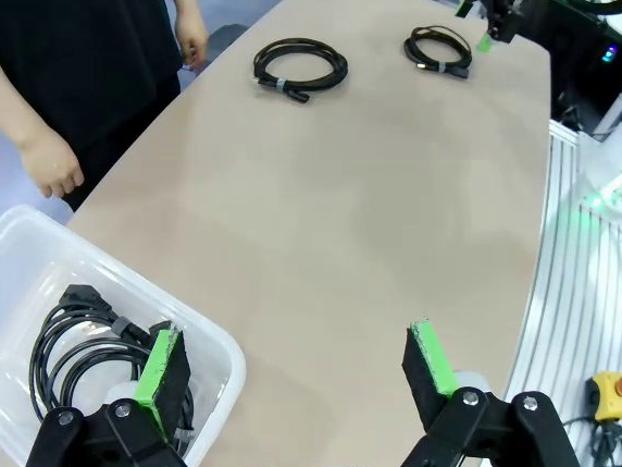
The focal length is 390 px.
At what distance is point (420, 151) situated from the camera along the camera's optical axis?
559 mm

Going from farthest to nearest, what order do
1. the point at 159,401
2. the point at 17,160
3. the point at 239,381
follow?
the point at 17,160
the point at 239,381
the point at 159,401

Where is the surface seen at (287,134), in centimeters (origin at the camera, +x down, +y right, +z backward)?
(-14.5, -3.4, -56.4)

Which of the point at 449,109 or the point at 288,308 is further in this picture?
the point at 449,109

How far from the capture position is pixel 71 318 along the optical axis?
0.366 m

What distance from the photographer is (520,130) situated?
0.601 metres

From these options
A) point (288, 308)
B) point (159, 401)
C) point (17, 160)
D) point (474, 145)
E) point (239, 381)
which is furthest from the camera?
point (17, 160)

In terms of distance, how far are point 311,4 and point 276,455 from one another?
823 mm

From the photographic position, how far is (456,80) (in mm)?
651

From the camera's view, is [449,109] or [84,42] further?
[449,109]

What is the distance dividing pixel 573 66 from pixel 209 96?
1807mm

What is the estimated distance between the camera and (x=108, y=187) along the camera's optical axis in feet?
1.667

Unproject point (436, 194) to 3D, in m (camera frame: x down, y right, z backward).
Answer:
(-0.054, 0.173, -0.524)

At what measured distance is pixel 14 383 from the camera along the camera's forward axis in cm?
35.4

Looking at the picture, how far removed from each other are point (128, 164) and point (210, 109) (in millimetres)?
154

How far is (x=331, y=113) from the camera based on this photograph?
1.928 ft

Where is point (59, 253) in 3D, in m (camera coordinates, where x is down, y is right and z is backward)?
(0.023, -0.294, -0.396)

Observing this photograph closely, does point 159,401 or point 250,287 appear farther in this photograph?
point 250,287

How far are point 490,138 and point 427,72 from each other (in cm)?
17.4

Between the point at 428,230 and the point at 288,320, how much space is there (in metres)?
0.214

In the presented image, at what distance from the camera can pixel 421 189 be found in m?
0.526

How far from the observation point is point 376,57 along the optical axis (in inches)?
26.28

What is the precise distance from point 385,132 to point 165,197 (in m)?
0.331
